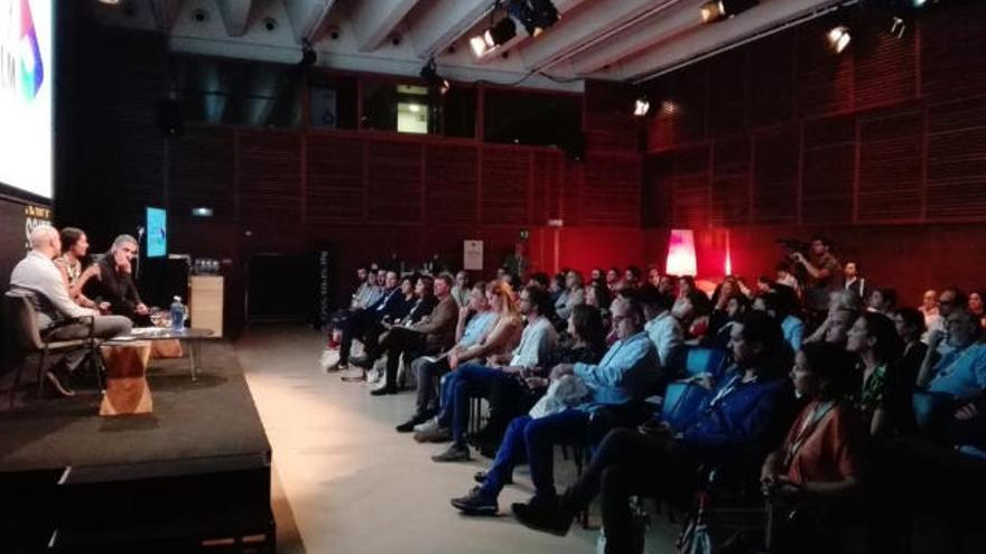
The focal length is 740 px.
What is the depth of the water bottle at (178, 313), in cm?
562.9
